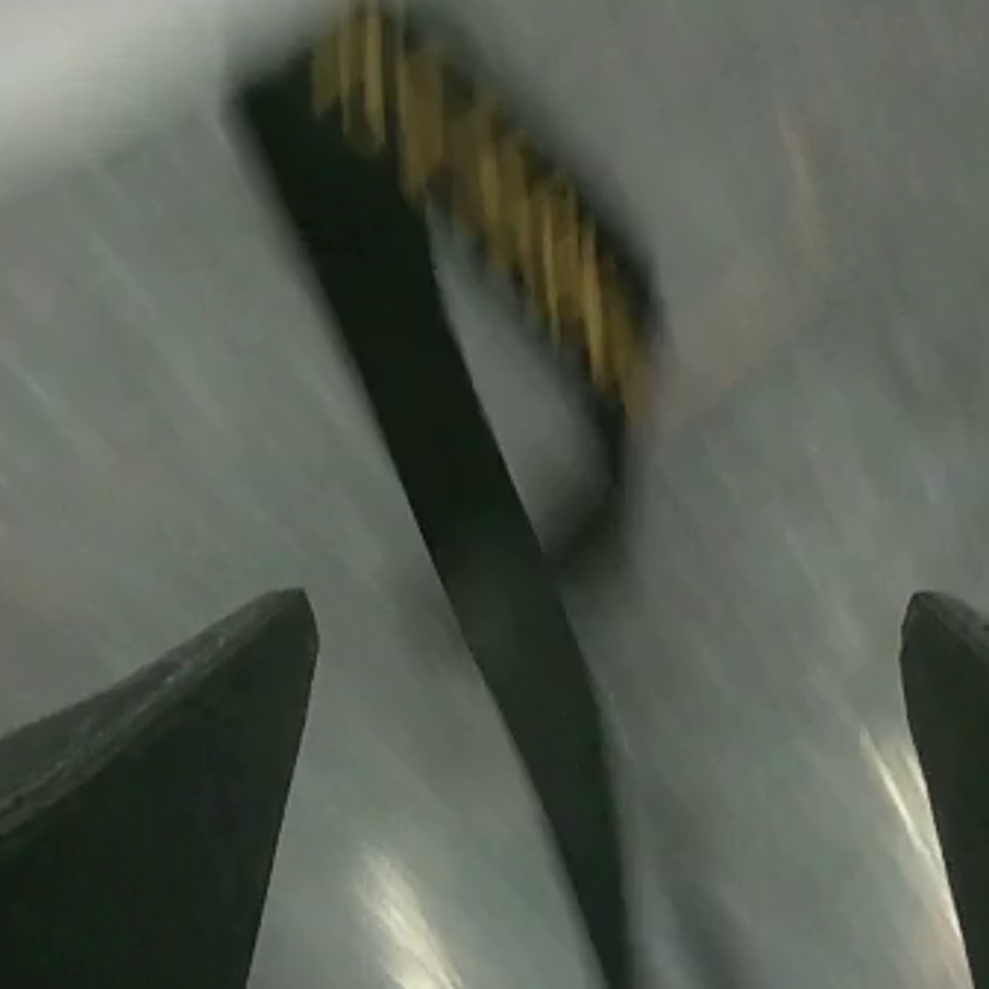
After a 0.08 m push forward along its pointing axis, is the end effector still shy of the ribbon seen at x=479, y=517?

yes

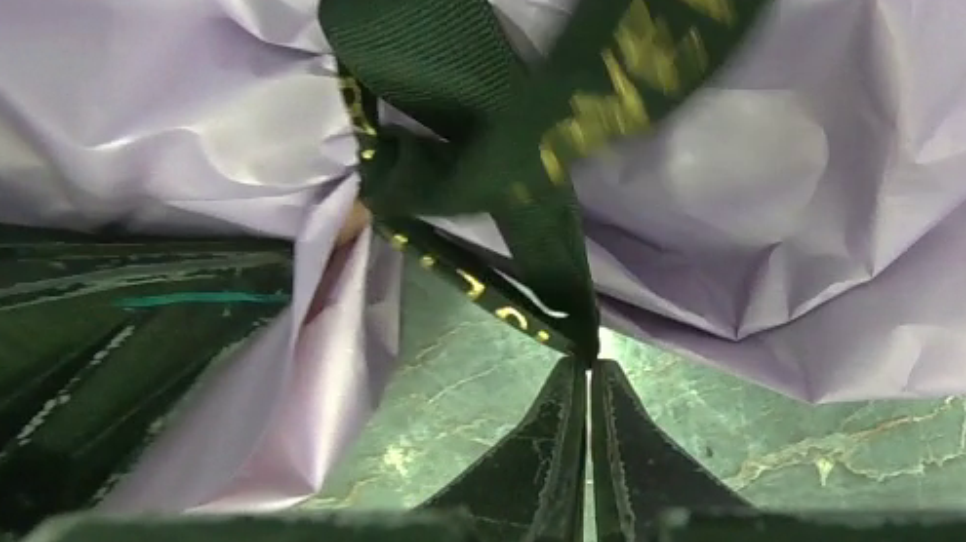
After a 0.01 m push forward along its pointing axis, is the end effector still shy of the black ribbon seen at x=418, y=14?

yes

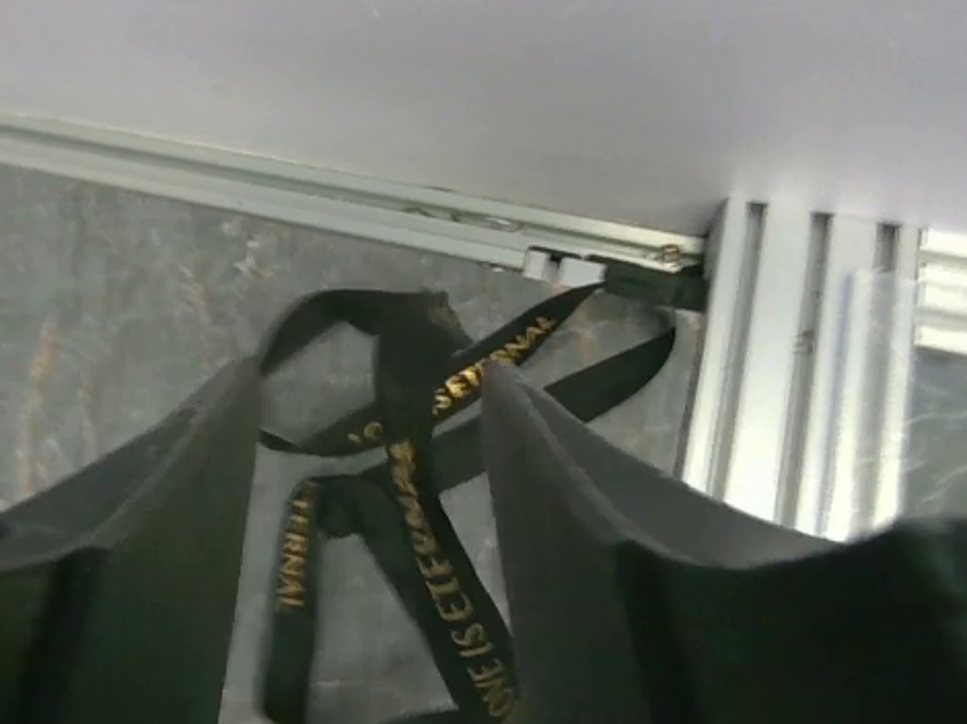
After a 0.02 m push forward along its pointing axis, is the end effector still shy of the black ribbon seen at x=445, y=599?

yes

